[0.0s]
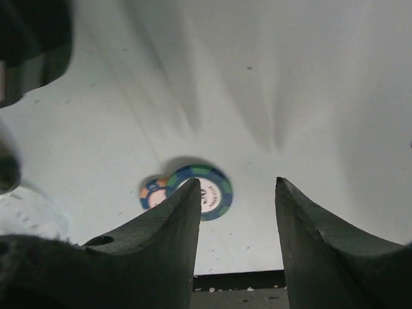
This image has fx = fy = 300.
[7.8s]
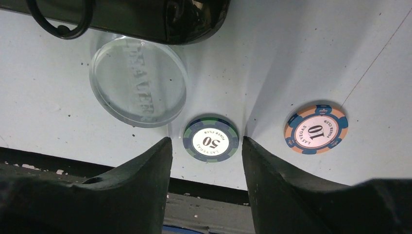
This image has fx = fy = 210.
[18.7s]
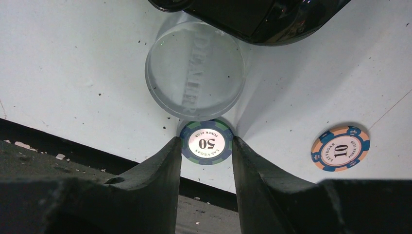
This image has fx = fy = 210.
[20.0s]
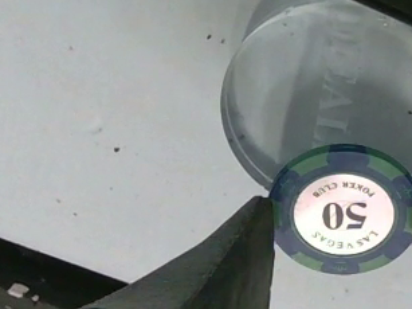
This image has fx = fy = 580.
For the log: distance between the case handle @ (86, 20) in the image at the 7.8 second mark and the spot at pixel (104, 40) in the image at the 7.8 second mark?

31 millimeters

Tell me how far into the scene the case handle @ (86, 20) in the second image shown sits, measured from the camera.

86 millimeters

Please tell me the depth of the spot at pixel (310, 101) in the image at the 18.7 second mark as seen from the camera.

134 millimeters

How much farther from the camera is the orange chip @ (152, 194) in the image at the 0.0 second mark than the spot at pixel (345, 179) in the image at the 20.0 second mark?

62 millimeters

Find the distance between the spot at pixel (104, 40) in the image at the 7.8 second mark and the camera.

115 millimeters

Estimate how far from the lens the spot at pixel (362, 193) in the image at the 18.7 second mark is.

33 millimeters

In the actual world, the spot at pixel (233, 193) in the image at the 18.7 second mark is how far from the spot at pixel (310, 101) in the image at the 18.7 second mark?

98 millimeters

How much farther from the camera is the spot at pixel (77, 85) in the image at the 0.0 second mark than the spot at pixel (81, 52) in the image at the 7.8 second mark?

41 millimeters

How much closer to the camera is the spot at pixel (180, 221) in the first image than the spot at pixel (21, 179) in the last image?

92 millimeters

